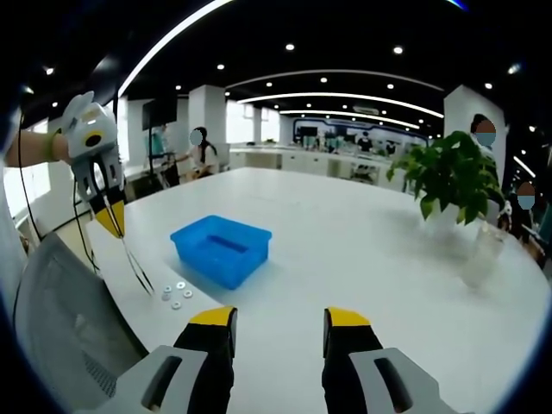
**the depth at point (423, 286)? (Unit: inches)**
10.0 inches.

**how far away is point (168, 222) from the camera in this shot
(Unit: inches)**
18.8 inches.

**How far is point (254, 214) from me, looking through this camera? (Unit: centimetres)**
54.1 centimetres.

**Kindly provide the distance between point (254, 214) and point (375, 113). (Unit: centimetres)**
556.9 centimetres.

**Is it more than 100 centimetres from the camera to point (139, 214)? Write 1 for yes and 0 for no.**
0

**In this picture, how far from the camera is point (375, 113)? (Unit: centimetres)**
407.7 centimetres.

